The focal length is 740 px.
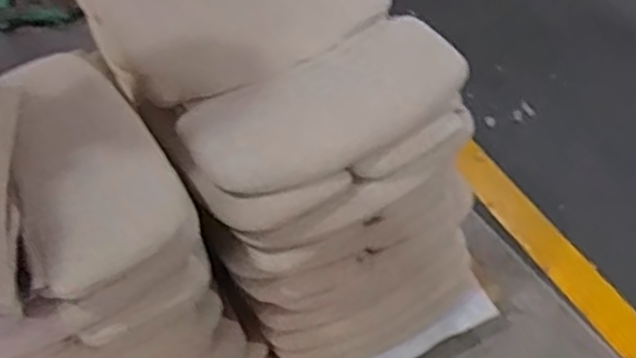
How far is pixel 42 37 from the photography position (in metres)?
2.305

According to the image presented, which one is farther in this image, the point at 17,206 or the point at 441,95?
the point at 441,95

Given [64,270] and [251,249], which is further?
[251,249]

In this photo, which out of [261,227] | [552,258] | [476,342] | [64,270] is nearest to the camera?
[64,270]

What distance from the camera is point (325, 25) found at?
1.249m

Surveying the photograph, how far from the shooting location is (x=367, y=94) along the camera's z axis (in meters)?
1.147

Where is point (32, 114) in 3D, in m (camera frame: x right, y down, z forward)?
(-0.415, -0.094, 1.079)

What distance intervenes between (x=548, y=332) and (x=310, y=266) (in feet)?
2.276

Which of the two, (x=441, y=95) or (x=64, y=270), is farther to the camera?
(x=441, y=95)

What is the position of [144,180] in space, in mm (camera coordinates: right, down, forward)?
(-243, 3, 1034)

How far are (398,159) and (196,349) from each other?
471 millimetres

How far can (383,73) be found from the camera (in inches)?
45.94

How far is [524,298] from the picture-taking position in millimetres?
1744

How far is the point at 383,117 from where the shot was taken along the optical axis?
1.126 m

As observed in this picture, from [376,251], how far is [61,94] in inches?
23.18

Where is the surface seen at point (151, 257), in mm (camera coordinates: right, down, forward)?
(-215, 101, 951)

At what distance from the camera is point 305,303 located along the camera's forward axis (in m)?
1.315

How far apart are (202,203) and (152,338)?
0.216 metres

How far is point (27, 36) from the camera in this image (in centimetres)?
238.3

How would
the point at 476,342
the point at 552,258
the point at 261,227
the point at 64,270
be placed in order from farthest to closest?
the point at 552,258 → the point at 476,342 → the point at 261,227 → the point at 64,270

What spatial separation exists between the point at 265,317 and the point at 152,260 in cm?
40.3

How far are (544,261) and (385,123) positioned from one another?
0.900m

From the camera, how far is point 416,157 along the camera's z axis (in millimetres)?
1166
